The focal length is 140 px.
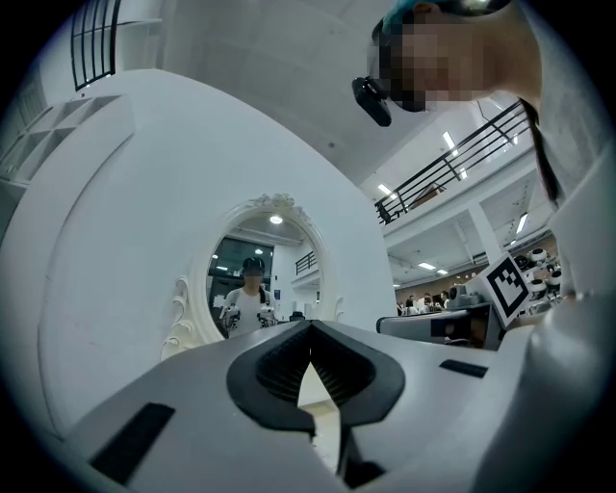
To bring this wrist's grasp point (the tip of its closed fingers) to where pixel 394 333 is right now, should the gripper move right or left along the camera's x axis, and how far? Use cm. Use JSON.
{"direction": "right", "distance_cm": 8.5}

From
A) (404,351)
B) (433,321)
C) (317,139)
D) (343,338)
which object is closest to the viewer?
(404,351)

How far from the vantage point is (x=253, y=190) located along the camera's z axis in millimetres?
608

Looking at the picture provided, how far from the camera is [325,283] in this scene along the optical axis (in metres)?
0.618

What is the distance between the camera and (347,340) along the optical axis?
0.241 ft

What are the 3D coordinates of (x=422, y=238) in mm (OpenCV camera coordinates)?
(2434, -190, 2639)

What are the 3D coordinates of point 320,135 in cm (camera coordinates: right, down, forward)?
(31.9, -304.1, 335.6)

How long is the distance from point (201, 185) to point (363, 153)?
14.669 ft

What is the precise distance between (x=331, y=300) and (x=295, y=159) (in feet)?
2.944

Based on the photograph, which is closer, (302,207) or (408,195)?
(302,207)

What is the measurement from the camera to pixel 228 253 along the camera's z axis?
0.494 m

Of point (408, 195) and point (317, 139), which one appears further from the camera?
point (317, 139)

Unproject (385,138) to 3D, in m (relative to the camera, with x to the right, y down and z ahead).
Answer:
(2.111, -2.989, 3.139)

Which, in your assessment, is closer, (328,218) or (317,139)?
(328,218)

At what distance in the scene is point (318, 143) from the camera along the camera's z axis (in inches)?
139.83

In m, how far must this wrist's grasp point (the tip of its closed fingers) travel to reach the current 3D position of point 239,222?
0.524

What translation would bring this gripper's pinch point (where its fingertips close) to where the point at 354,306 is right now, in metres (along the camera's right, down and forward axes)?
(0.213, 0.230, 0.534)

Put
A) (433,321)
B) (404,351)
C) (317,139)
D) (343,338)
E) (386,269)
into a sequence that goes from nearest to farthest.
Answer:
(404,351), (343,338), (433,321), (386,269), (317,139)

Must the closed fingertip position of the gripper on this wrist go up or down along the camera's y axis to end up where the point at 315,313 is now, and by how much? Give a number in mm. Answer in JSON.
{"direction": "down", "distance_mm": 225}

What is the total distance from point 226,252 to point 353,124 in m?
4.353

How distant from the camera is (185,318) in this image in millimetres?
314

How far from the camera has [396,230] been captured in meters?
2.761

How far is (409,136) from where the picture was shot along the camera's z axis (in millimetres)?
2903

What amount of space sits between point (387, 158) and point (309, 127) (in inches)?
94.17

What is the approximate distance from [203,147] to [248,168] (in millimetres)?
277

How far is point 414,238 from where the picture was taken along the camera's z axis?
8.529 ft

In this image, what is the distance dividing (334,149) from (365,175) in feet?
4.247
